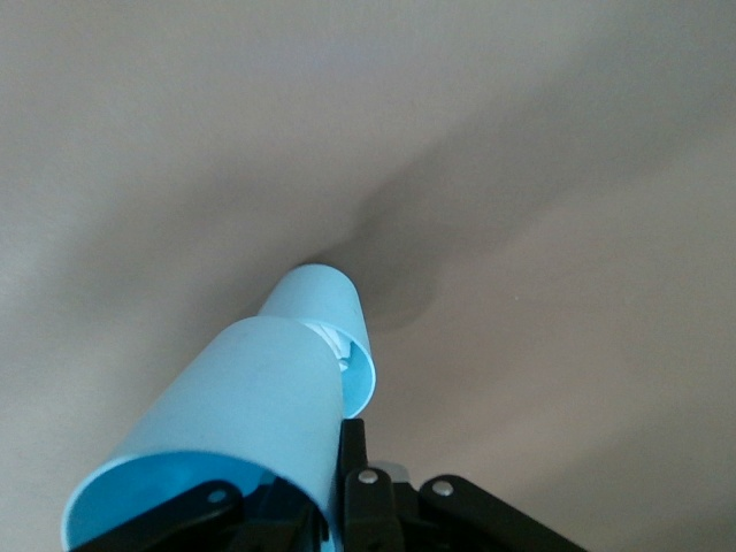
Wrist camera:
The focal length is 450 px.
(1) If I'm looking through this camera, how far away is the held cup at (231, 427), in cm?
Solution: Estimated at 11.7 cm.
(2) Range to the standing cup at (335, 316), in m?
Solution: The standing cup at (335, 316) sits about 0.215 m away.
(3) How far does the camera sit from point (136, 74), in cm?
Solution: The camera is 23.7 cm from point (136, 74).
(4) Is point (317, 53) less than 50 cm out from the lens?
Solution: Yes
